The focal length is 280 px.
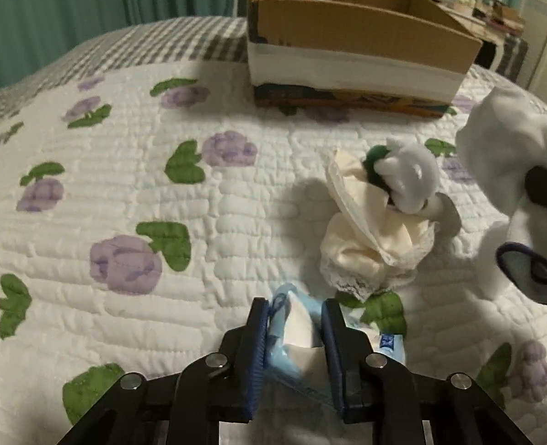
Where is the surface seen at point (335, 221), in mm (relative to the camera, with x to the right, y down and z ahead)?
(34, -1, 155)

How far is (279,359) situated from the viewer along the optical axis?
90 mm

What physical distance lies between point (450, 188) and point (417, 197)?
0.377 ft

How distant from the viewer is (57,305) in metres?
0.128

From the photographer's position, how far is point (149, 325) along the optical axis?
133mm

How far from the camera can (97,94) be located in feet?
0.828

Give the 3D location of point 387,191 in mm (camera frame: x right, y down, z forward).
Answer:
(61, -17, 144)

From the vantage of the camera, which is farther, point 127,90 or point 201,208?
point 127,90

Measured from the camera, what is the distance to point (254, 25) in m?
0.181

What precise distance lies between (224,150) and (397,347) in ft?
0.582

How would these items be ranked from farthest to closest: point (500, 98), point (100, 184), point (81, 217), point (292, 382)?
point (100, 184) → point (81, 217) → point (500, 98) → point (292, 382)

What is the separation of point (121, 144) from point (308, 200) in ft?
0.539

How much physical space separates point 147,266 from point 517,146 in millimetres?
216

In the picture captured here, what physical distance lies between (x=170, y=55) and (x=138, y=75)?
55 mm

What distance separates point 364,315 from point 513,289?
0.121m

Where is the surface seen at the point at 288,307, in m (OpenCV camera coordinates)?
(0.006, 0.034, 0.110)

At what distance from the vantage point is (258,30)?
0.183m

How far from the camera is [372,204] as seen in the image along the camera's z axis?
144 millimetres

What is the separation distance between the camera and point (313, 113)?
254mm

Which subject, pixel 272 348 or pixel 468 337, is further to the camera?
pixel 468 337

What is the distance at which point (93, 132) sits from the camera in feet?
0.708

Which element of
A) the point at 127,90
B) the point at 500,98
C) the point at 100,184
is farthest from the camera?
the point at 127,90

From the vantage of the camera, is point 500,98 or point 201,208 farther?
point 201,208
